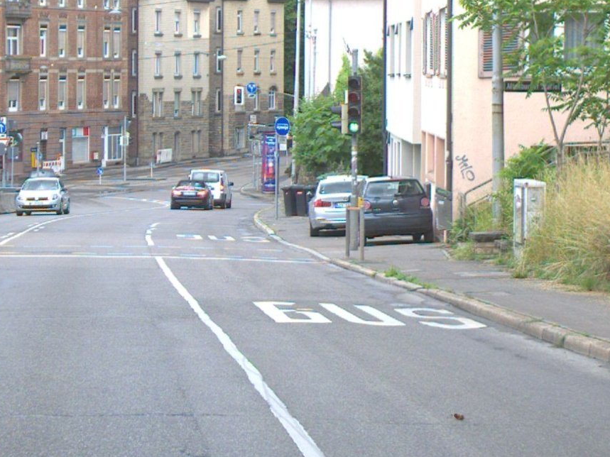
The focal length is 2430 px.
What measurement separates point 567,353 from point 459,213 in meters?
25.5

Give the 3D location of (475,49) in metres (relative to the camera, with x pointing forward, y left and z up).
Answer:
(48.60, -3.39, 3.54)

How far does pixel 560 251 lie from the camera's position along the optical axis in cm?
3587

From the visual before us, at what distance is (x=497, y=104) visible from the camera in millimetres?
48684

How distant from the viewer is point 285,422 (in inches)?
583

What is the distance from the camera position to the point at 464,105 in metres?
52.1

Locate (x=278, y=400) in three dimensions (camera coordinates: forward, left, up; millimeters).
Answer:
(16316, 181, -1147)

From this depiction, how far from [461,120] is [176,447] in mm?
39230

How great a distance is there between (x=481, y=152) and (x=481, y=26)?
97.5 inches

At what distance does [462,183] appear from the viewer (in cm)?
5339

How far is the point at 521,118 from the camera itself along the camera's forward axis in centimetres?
4328

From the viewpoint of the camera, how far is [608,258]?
101 ft

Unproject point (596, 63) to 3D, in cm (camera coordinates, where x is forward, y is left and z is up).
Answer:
(4026, -479, 269)

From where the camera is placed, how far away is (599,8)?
43.1m

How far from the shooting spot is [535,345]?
2340 centimetres
